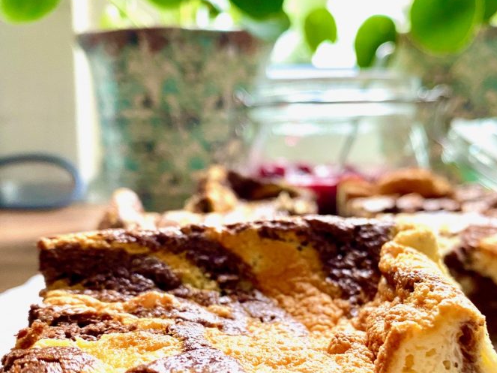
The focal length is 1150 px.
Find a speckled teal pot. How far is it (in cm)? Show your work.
Pixel: (169, 105)
Edge pixels: (100, 195), (210, 31)
Size in the image = sqrt((210 - 100)^2 + (195 - 31)^2) = 197 px
Real size: about 12.0 cm
Depth = focal length * real size / size in the image = 1150 * 12.0 / 197 = 70.1 cm
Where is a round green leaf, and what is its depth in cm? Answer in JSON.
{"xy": [444, 14], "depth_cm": 68.5}
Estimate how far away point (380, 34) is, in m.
0.72
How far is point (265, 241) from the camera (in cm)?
46.3
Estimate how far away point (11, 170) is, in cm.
77.0
